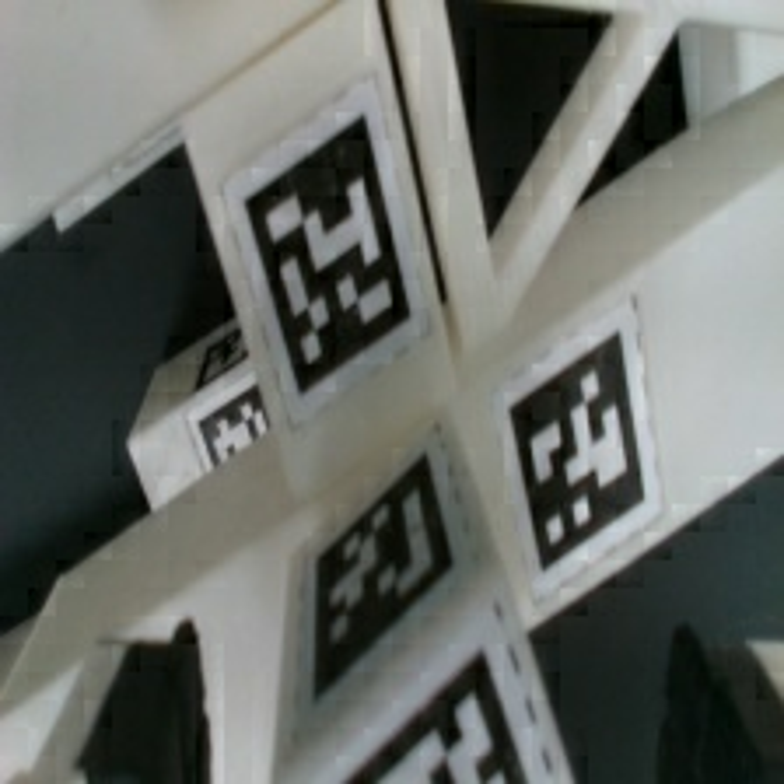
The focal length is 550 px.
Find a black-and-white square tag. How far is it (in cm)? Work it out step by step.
Position in the image: (323, 229)
Edge pixels: (249, 271), (409, 231)
Apparent size = sqrt((409 - 249)^2 + (271 - 231)^2) = 165 px
Actual size: about 2.6 cm
Depth = focal length * actual size / apparent size = 550 * 2.6 / 165 = 8.7 cm
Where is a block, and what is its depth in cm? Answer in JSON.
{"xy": [204, 407], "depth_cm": 16.4}
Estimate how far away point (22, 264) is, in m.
0.181
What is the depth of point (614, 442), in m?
0.099
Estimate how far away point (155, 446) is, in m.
0.165
